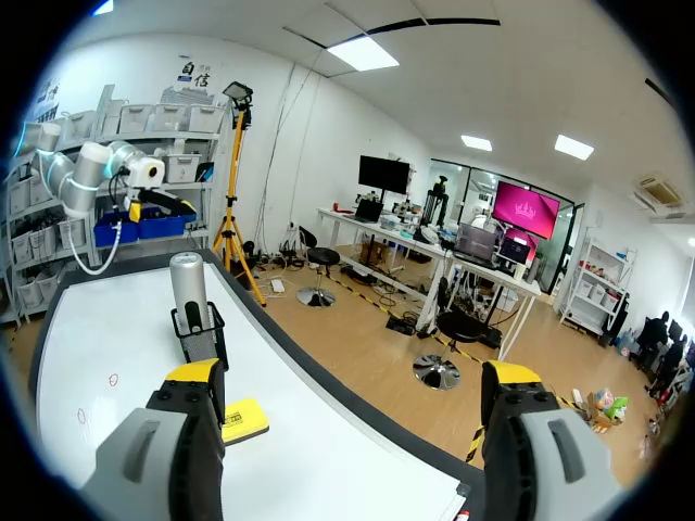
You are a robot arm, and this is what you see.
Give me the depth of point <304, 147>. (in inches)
106.8
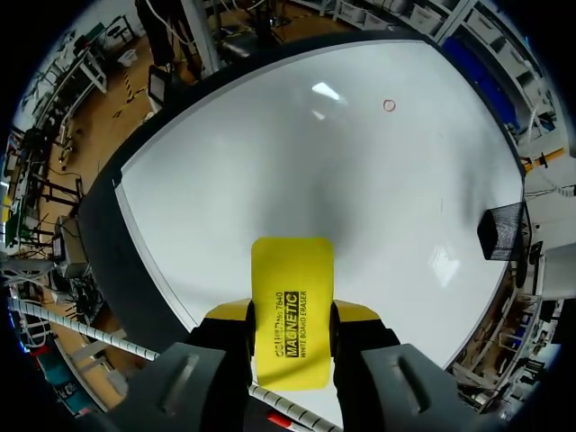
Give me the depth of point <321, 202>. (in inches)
7.6
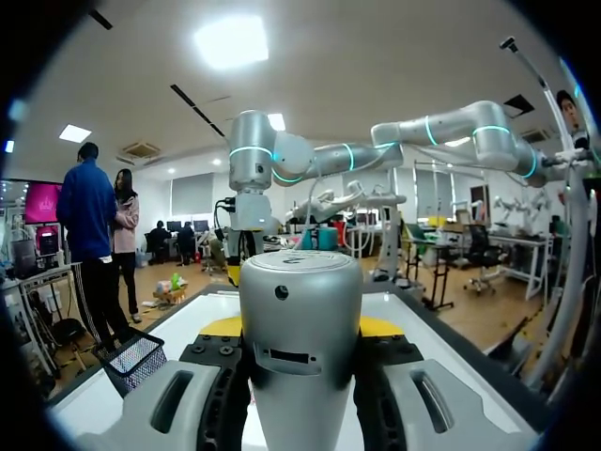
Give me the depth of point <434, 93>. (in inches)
67.8
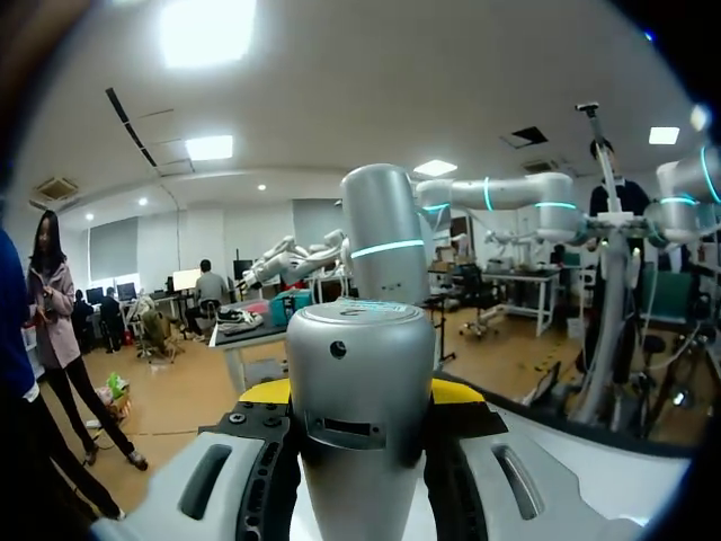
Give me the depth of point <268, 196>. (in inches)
168.1
